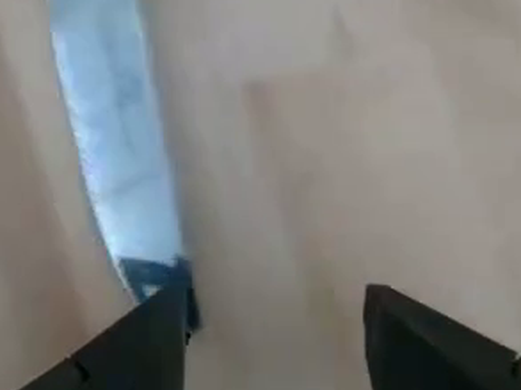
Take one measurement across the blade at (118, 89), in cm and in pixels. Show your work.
Actual size ≈ 1.8 cm
Opposite edges: (67, 99), (154, 83)
Apparent size = √((154 − 67)² + (99 − 83)²) = 88 px
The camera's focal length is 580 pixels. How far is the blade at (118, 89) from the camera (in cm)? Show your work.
Distance = focal length × actual size ÷ apparent size = 580 × 1.8 ÷ 88 = 11.9 cm
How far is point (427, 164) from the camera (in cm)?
13.2
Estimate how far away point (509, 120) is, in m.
0.14
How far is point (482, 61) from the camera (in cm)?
13.5
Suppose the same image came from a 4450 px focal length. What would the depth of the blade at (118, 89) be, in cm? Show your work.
Distance = focal length × actual size ÷ apparent size = 4450 × 1.8 ÷ 88 = 91.0 cm
